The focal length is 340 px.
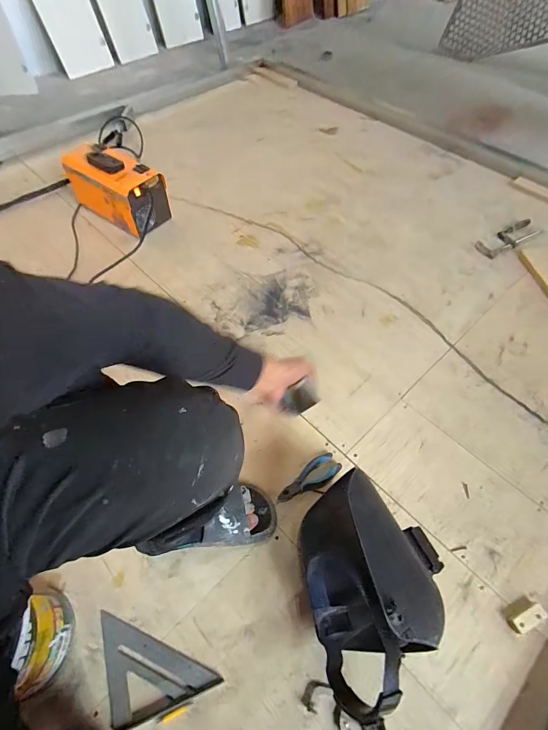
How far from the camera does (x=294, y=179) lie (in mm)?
1457

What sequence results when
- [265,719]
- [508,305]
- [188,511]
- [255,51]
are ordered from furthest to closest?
[255,51] > [508,305] > [265,719] > [188,511]

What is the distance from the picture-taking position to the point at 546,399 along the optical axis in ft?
2.765

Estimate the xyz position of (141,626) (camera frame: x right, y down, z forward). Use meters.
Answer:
(-0.237, 0.472, 0.579)

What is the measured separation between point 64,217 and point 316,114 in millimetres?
1154

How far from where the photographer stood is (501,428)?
0.811 m

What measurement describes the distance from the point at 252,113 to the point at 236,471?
1.865 metres

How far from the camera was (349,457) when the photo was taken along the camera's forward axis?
772 mm

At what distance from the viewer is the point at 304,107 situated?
166.4 cm

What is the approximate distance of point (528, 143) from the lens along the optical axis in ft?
5.258

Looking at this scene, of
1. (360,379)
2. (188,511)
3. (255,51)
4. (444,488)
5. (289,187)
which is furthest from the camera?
(255,51)

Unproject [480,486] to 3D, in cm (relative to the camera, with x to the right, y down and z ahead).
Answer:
(45.1, 27.0, 73.6)

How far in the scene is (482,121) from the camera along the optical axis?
1.707 metres

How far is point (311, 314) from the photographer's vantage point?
1.018 meters

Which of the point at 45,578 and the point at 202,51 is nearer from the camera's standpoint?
the point at 45,578

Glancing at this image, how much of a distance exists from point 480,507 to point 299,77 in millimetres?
2043

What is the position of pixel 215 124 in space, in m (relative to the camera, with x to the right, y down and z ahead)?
(-0.271, -1.097, 1.685)

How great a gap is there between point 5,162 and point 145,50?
1.346m

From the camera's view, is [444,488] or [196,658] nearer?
[196,658]

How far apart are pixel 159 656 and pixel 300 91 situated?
7.096 feet

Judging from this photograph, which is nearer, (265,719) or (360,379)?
(265,719)

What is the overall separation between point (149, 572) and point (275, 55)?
103.62 inches

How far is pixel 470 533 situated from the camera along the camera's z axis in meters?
0.682
